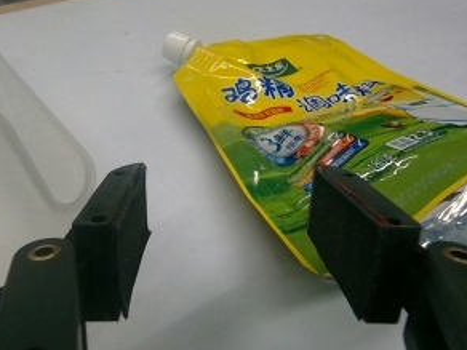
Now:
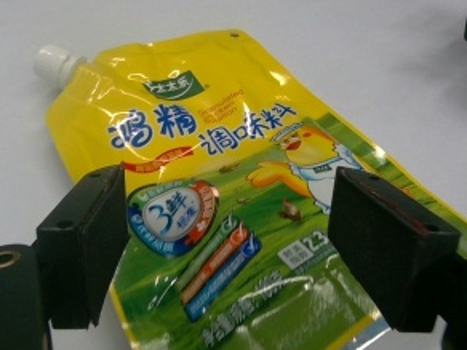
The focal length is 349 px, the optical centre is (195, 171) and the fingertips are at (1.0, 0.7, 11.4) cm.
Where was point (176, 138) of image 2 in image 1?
[277, 100]
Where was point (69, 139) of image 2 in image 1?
[193, 93]
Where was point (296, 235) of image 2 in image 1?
[401, 134]
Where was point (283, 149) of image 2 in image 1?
[377, 102]
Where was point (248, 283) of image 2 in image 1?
[361, 163]
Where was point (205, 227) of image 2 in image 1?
[313, 144]
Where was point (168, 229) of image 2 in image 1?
[278, 151]
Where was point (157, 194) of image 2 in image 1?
[264, 132]
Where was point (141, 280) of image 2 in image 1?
[260, 177]
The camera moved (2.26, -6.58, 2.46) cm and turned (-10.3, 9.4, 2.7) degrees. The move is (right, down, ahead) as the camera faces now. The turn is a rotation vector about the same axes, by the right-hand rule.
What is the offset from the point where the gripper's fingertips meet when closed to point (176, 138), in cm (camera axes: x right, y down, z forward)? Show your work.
Match in image 1: (277, 100)
Lens distortion: small
Without the rotation = (277, 100) rotated by (10.3, -9.4, -2.7) degrees = (216, 31)
Disparity in y = 31 - 138 = -107 px
Pixels from centre = 31 - 171 = -140 px
Depth = (focal length * move down - pixels from centre * move ahead) / disparity = (349 * (-6.58) - (-140) * 2.46) / (-107) = (-2296.42 - (-344.4)) / (-107) = -1952.02 / (-107) = 18.2 cm
Right of the camera = (x - centre x) * depth / focal length = (176 - 195) * 18.2 / 349 = -1.0 cm
Down from the camera = (y - centre y) * depth / focal length = (138 - 171) * 18.2 / 349 = -1.7 cm
From the fingertips = (right, down, depth) - fingertips = (-1.0, -1.7, 18.2) - (1.0, 0.7, 11.4) = (-2.0, -2.4, 6.8) cm
If I closed now, would that point be between the fingertips? no
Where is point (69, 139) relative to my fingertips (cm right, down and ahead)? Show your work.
Match in image 1: (193, 93)
Lens distortion: small
Without the rotation = (193, 93) rotated by (10.3, -9.4, -2.7) degrees = (128, 23)
Disparity in y = 23 - 139 = -116 px
Pixels from centre = 23 - 171 = -148 px
Depth = (focal length * move down - pixels from centre * move ahead) / disparity = (349 * (-6.58) - (-148) * 2.46) / (-116) = (-2296.42 - (-364.08)) / (-116) = -1932.34 / (-116) = 16.7 cm
Right of the camera = (x - centre x) * depth / focal length = (69 - 195) * 16.7 / 349 = -6.0 cm
Down from the camera = (y - centre y) * depth / focal length = (139 - 171) * 16.7 / 349 = -1.5 cm
From the fingertips = (right, down, depth) - fingertips = (-6.0, -1.5, 16.7) - (1.0, 0.7, 11.4) = (-7.0, -2.2, 5.3) cm
If I closed now, would that point be between the fingertips? no
